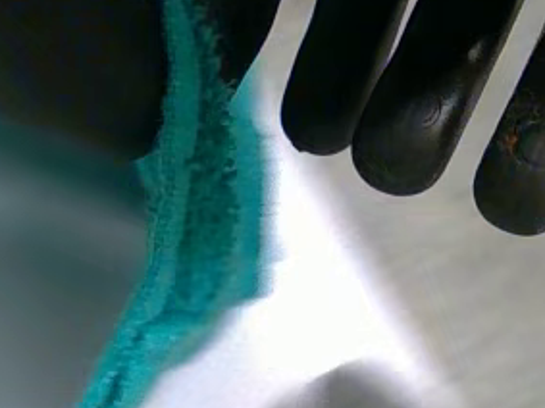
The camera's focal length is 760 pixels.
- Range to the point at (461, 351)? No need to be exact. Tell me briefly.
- About 65 centimeters.
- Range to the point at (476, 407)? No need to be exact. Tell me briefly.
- About 65 centimeters.
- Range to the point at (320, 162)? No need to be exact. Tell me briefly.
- About 60 centimeters.
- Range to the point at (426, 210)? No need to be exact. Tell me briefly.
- About 63 centimeters.
